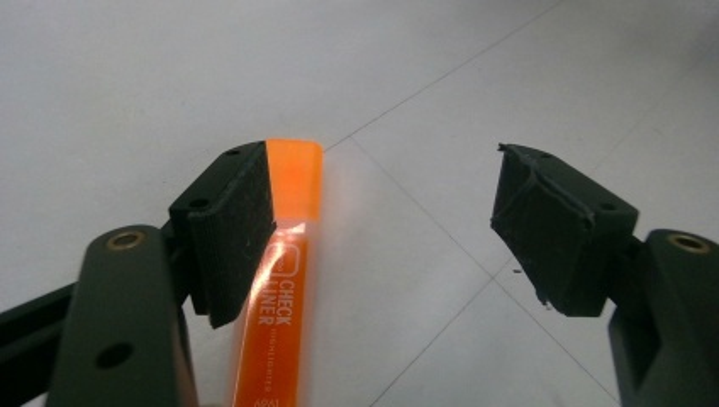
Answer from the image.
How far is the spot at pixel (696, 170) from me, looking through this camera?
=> approximately 19.6 cm
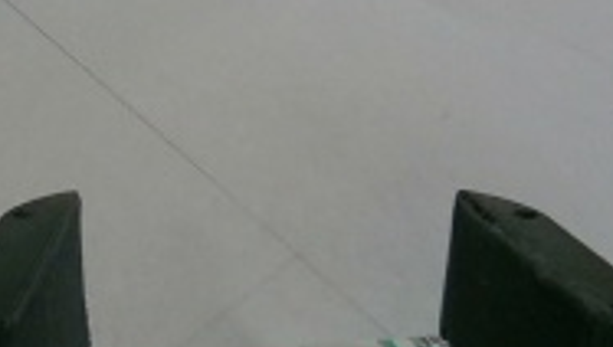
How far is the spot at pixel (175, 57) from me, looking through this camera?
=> approximately 21.1 cm
